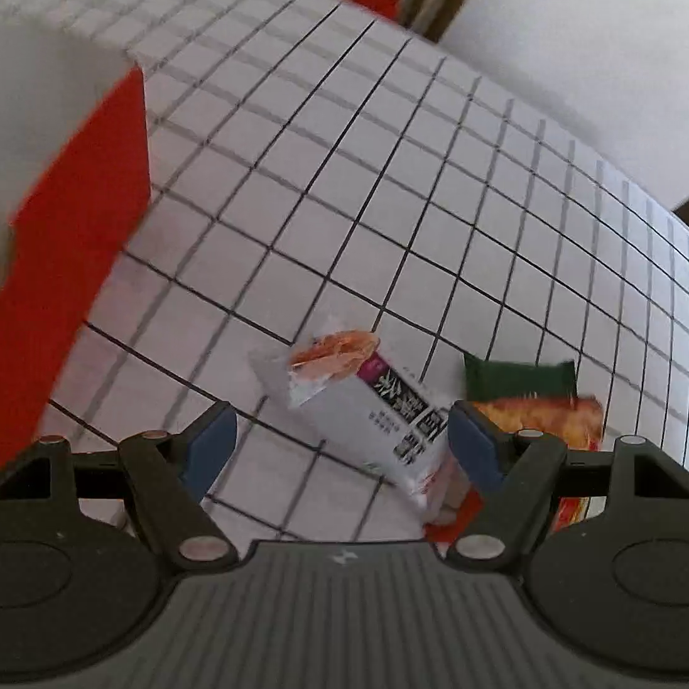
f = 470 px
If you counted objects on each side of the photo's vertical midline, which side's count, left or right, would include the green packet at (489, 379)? right
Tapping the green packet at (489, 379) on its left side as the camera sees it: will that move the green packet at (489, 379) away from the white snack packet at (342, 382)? yes
